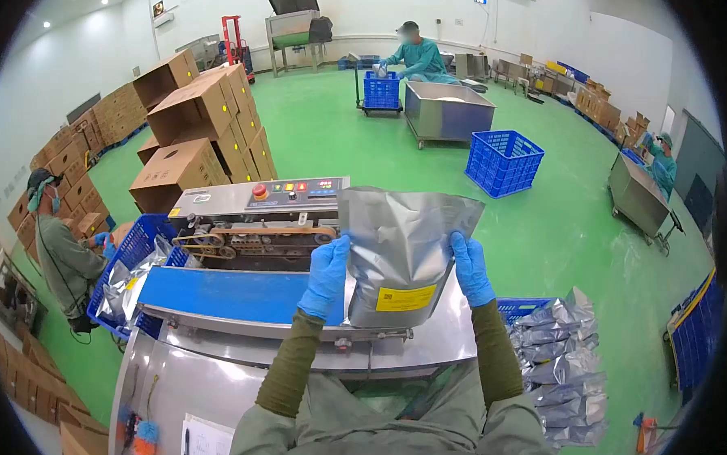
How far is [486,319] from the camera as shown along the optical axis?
0.377 metres

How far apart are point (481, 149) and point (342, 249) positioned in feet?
6.214

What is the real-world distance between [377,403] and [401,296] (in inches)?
30.85

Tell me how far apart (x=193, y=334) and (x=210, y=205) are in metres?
0.424

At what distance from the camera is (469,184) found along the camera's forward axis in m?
1.980

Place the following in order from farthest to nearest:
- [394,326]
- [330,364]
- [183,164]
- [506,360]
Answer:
[183,164]
[330,364]
[394,326]
[506,360]

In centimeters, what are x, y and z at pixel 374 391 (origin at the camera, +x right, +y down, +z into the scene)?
(5.5, 69.5, 89.2)

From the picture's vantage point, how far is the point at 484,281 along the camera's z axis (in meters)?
0.389

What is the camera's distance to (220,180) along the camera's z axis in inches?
42.97

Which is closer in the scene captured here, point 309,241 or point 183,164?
point 309,241

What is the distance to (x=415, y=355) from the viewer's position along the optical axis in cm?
60.6

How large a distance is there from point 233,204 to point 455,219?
544 millimetres

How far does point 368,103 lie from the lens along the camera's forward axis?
3.153 meters

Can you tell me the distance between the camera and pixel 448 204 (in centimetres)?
35.6

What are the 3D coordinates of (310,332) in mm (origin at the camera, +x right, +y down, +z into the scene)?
(-81, 162, 356)

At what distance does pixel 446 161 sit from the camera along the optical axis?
7.274 feet

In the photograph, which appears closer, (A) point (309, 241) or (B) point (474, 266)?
(B) point (474, 266)

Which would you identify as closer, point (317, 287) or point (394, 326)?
point (317, 287)

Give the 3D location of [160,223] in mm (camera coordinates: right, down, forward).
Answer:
(-1025, -23, 957)

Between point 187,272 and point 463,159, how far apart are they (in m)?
2.210

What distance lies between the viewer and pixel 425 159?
7.982 ft

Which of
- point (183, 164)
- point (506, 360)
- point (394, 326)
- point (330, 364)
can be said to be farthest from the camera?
point (183, 164)

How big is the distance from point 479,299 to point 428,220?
6.98 inches
